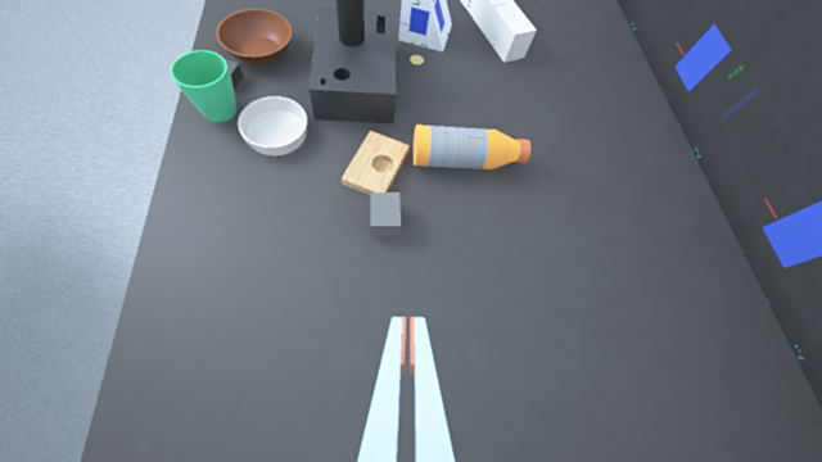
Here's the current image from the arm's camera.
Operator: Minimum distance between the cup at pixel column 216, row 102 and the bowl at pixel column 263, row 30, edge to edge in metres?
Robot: 0.045
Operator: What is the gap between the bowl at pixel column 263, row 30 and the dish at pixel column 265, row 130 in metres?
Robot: 0.065
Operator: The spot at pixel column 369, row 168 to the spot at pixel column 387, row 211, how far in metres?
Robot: 0.073
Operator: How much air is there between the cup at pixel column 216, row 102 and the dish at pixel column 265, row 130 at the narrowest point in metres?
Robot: 0.017
